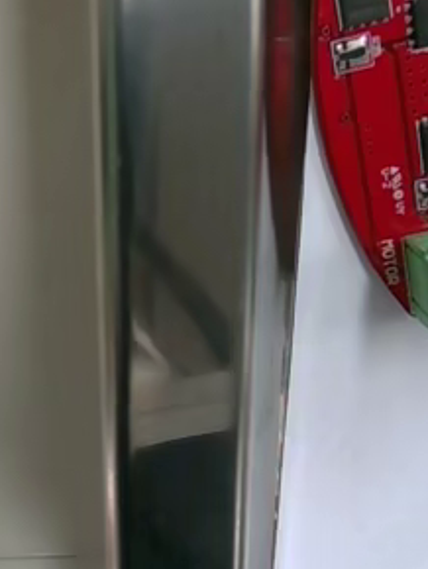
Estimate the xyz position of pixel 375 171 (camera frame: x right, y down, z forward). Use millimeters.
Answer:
(23, -16, 111)

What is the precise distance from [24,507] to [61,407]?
0.018 meters

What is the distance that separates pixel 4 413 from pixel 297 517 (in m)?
0.052

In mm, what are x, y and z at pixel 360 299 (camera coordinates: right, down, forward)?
(22, 2, 118)

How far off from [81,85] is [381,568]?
94 millimetres

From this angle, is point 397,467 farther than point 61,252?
Yes

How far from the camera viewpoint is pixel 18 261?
105mm

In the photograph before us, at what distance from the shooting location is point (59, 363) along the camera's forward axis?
4.35 inches

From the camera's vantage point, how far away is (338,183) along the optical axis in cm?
11.1

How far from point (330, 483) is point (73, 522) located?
42 mm

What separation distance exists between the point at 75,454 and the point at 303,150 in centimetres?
5.5

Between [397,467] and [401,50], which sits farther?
[397,467]

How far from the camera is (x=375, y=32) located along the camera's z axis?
10.6cm

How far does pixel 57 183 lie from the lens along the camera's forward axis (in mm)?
103

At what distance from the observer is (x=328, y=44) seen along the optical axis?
0.105 m

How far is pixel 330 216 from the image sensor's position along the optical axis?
113 millimetres

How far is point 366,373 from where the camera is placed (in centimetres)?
12.2

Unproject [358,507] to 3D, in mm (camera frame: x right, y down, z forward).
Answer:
(24, 38, 129)

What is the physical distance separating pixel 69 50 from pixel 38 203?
0.065 ft

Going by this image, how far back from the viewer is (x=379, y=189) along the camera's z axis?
112 millimetres
